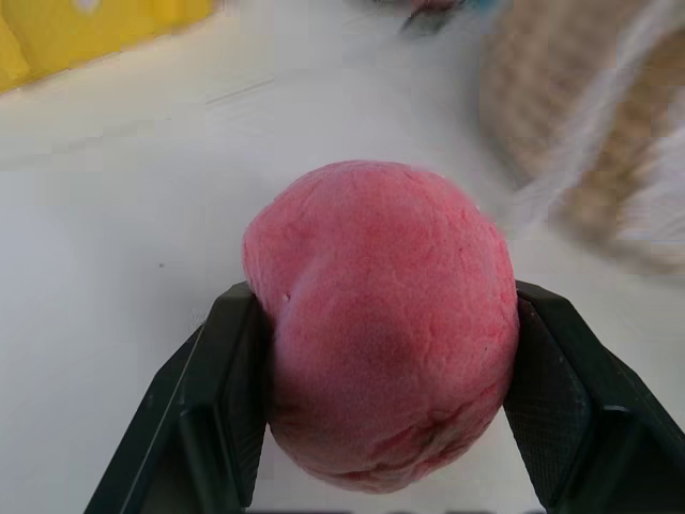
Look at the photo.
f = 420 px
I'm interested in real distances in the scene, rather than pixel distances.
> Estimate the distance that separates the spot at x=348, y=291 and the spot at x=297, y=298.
10 millimetres.
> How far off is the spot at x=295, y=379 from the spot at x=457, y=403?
27 millimetres.
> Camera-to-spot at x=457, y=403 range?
69 millimetres.
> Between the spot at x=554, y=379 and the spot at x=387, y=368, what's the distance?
27 millimetres.
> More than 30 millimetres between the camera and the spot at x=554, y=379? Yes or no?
Yes.
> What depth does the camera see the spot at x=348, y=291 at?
68 millimetres.
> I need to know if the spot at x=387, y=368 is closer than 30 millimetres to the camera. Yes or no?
No.
